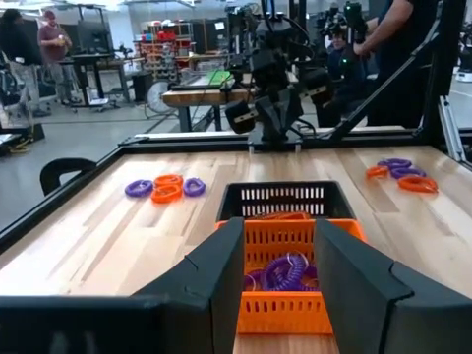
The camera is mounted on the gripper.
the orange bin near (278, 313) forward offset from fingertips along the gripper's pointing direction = 11.7 cm
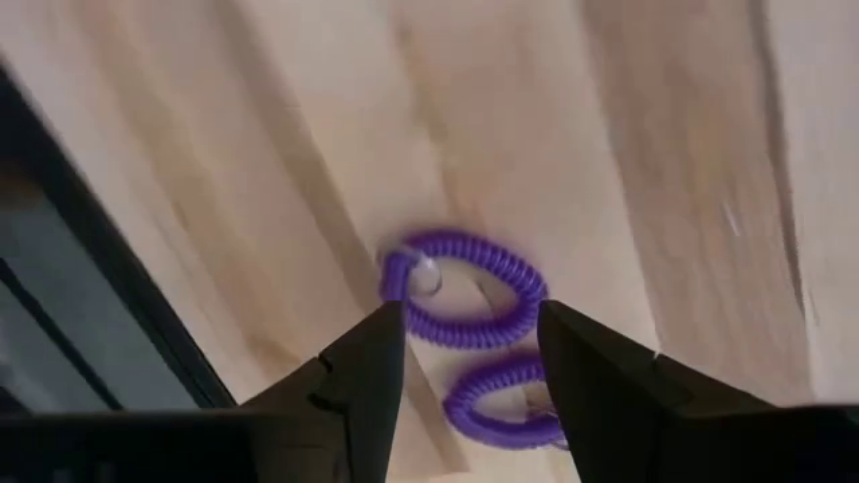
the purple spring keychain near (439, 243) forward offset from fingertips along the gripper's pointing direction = 4.1 cm
